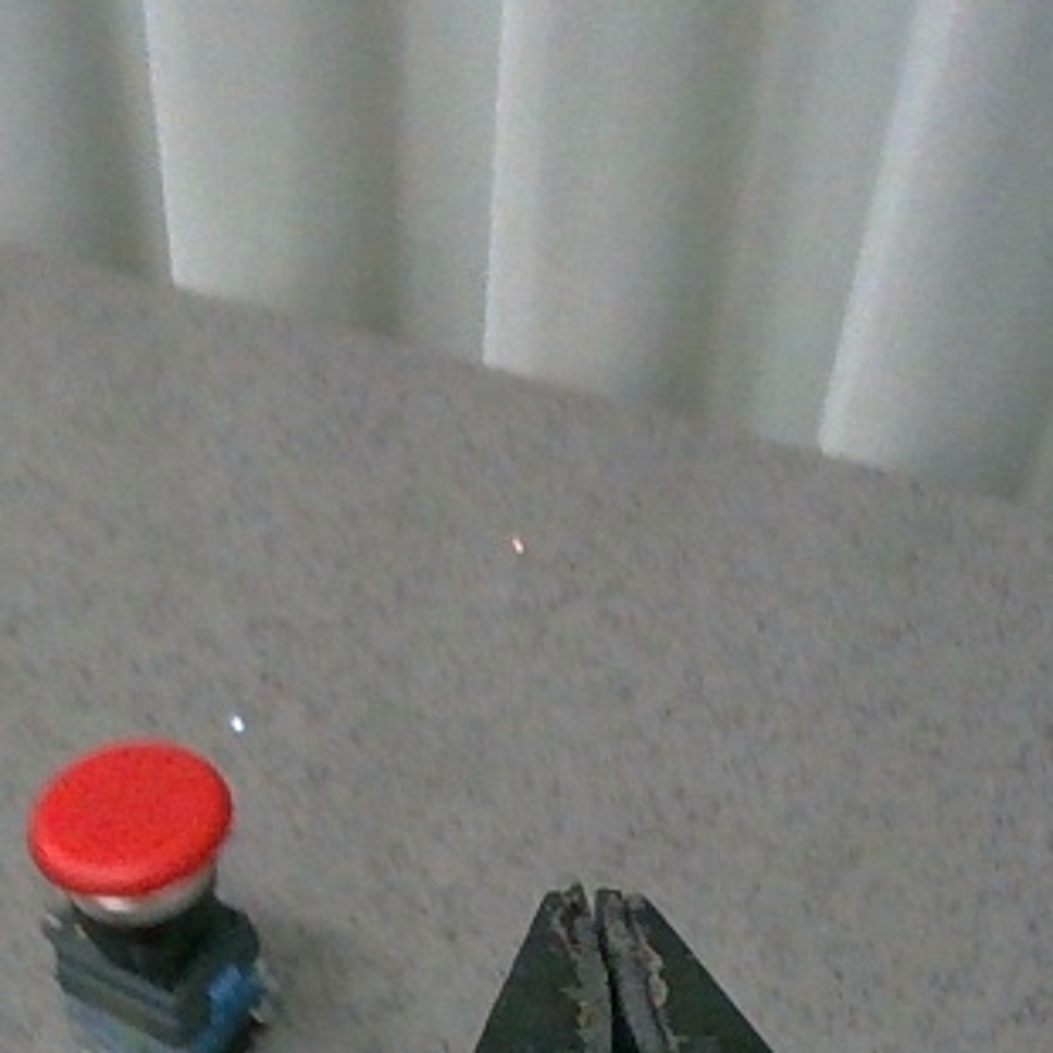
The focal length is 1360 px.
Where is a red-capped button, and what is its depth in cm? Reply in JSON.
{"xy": [137, 816], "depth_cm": 25.4}
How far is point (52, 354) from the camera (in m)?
0.561
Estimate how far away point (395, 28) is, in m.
0.556
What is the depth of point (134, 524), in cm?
46.8
